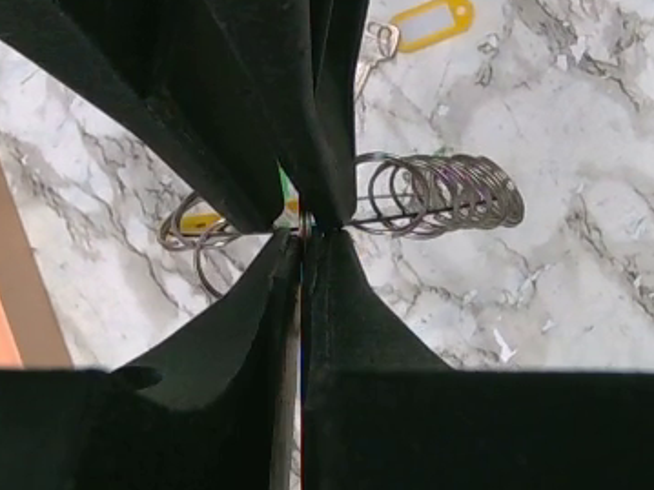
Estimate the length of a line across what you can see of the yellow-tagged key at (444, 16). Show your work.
Real size ≈ 4.2 cm
Edge pixels: (401, 34), (472, 5)
Size in pixels = sqrt((472 - 401)^2 + (34 - 5)^2) = 77 px
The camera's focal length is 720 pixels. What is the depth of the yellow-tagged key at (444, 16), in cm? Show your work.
Depth = focal length * real size / size in pixels = 720 * 4.2 / 77 = 39.3 cm
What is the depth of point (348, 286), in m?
0.108
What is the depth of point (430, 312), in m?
0.386
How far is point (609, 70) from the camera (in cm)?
37.4
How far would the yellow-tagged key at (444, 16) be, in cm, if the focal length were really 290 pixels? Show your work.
Depth = focal length * real size / size in pixels = 290 * 4.2 / 77 = 15.8 cm
